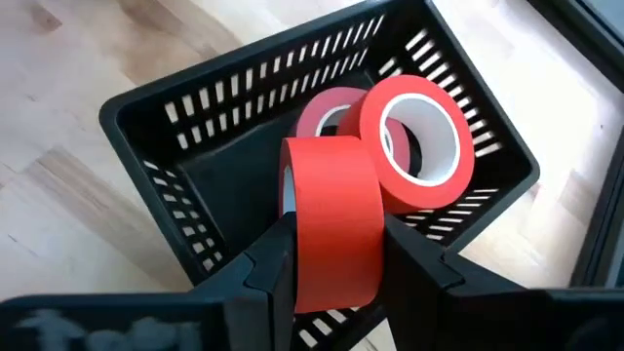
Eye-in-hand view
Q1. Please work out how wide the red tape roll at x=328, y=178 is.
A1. 0.9 in

